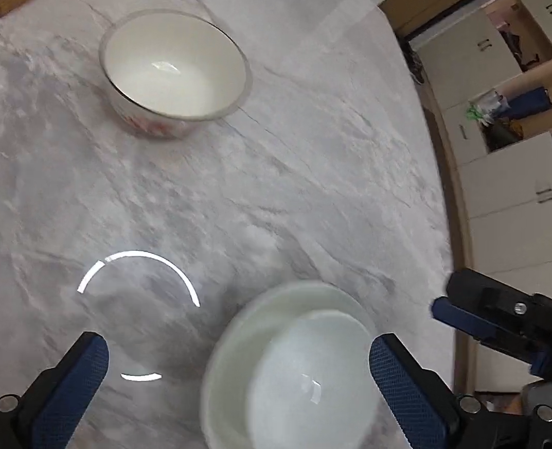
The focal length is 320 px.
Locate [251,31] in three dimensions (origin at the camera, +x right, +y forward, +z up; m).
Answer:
(-0.026, 0.377, 0.264)

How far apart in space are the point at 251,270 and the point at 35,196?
0.20 m

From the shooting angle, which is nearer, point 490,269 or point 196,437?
point 196,437

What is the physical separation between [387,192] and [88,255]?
1.259ft

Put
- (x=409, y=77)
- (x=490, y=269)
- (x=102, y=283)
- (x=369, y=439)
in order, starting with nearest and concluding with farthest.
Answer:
1. (x=102, y=283)
2. (x=369, y=439)
3. (x=409, y=77)
4. (x=490, y=269)

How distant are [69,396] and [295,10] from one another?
0.57m

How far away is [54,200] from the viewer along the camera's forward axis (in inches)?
8.07

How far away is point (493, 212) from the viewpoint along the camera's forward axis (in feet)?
7.38

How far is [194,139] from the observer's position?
11.34 inches

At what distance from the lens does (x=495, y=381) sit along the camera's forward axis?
1899 millimetres

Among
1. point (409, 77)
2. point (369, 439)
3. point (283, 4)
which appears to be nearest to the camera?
point (369, 439)

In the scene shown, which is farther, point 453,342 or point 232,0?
point 453,342

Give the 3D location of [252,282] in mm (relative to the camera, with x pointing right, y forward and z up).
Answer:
(-21, 284, -52)

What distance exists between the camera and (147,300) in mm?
229

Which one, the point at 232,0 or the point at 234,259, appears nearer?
the point at 234,259

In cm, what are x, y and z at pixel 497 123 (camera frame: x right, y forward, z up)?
(205.5, 230.7, 95.6)

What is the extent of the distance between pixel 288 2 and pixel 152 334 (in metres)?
0.54

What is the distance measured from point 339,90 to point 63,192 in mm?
391

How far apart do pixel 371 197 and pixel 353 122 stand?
0.377ft

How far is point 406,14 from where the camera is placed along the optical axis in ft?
8.39

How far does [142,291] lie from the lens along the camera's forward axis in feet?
0.75

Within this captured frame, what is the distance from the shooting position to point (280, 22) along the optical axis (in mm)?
419

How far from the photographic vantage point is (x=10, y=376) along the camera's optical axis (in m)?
0.15
